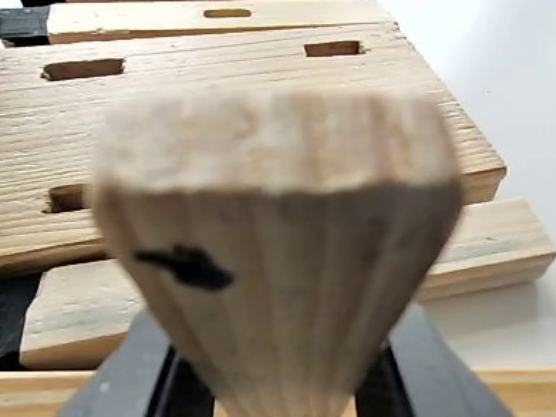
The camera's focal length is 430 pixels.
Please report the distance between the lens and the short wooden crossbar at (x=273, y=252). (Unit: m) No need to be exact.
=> Somewhere near 0.04 metres.
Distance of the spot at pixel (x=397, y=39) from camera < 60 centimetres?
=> yes
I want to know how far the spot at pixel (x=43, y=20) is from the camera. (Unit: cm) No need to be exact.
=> Looks like 25 centimetres.
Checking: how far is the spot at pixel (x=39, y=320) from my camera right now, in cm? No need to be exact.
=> Around 14 centimetres.
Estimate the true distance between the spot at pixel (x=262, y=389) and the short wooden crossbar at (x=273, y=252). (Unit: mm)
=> It comes to 33 millimetres.
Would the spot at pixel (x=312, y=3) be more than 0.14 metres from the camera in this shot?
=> yes
